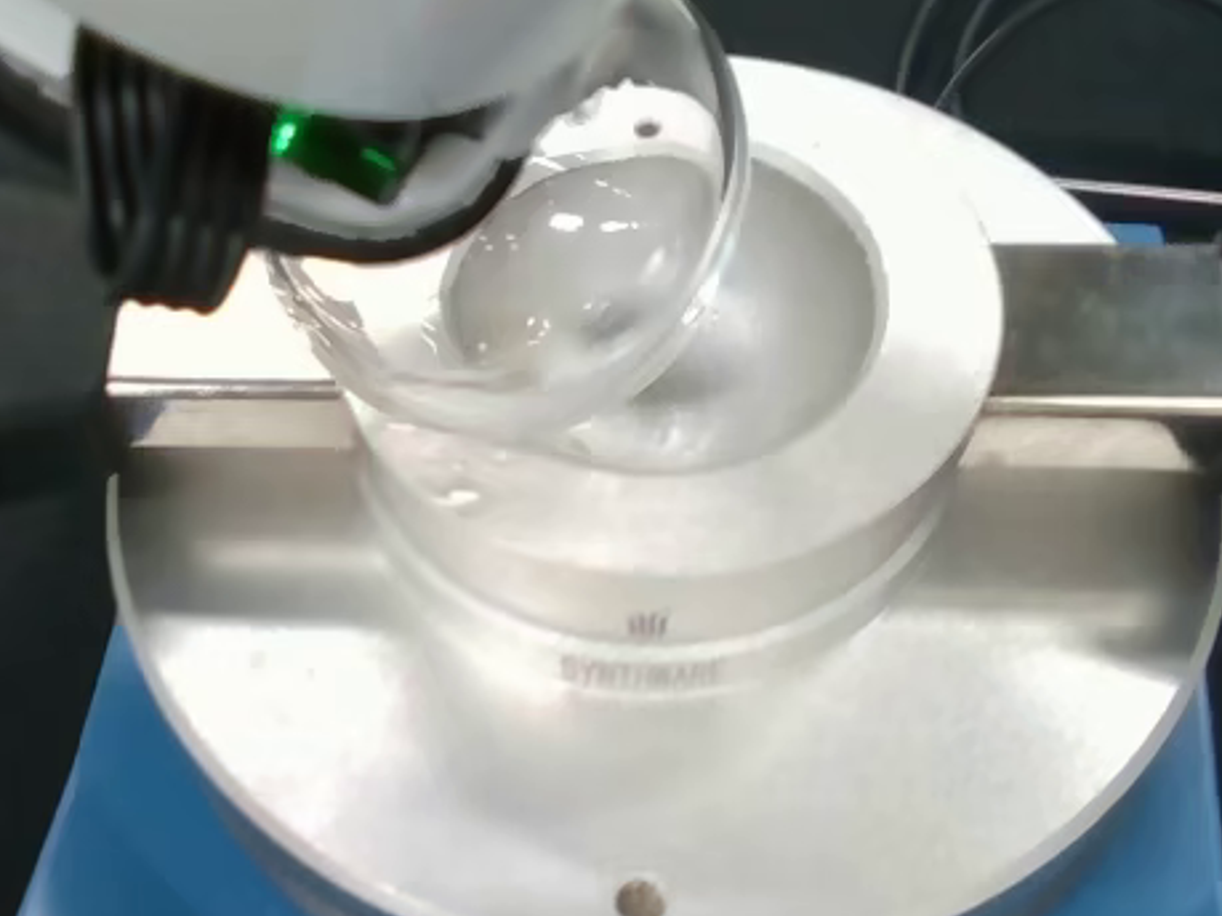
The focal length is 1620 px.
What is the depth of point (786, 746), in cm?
18.9
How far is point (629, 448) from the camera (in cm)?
18.6
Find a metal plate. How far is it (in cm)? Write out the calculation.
Pixel: (850, 824)
Endpoints: (197, 756), (1178, 715)
Span in pixels = sqrt((1178 - 197)**2 + (756 - 715)**2) = 982 px
Physical span ~ 11.4 cm
Depth = focal length * physical span / span in pixels = 1620 * 11.4 / 982 = 18.8 cm
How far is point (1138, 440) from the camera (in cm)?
19.0
